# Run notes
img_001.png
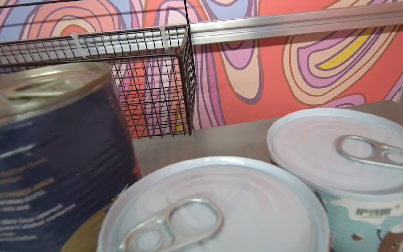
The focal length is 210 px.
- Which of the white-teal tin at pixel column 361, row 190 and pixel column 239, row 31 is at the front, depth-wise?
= white-teal tin at pixel column 361, row 190
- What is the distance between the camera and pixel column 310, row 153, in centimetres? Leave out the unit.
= 10.1
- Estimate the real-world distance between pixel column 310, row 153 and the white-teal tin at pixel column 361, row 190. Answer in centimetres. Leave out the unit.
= 2.6
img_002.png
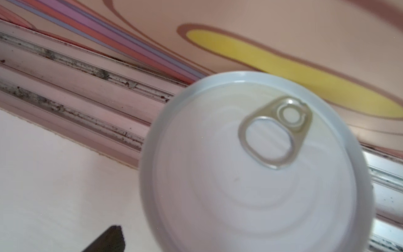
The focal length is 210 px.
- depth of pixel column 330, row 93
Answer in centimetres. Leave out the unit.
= 7.9
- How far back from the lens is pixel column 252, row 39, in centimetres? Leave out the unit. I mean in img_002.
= 6.2
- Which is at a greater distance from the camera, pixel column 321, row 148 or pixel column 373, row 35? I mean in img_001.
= pixel column 373, row 35
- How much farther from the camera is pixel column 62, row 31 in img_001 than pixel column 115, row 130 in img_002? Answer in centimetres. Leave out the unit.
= 21.8
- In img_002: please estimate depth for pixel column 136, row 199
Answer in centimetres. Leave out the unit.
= 13.1
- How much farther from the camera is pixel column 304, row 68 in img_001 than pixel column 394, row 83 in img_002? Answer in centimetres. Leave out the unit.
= 32.5
